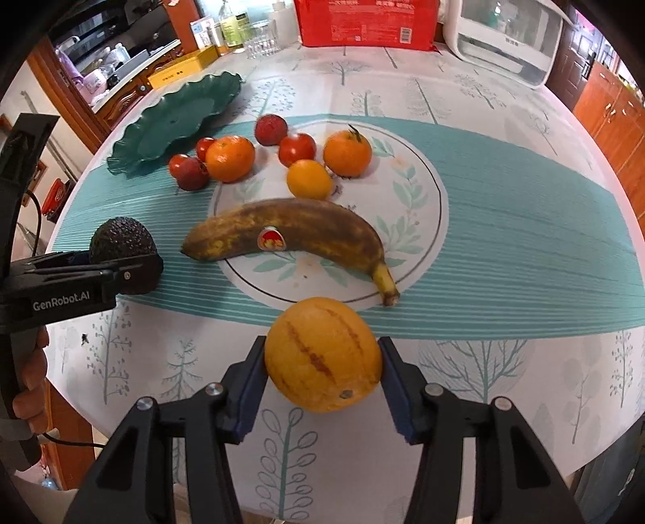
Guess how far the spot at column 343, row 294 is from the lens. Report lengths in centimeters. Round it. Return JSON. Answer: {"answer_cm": 16}
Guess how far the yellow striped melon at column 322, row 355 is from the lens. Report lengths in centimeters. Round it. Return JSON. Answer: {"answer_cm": 9}
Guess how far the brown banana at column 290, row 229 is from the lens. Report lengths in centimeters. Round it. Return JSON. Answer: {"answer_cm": 15}
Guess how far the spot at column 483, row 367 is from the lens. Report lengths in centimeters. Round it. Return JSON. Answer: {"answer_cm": 13}
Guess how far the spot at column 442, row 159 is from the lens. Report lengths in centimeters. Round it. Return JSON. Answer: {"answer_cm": 20}
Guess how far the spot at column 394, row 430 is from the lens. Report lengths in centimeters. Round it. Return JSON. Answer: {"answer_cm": 13}
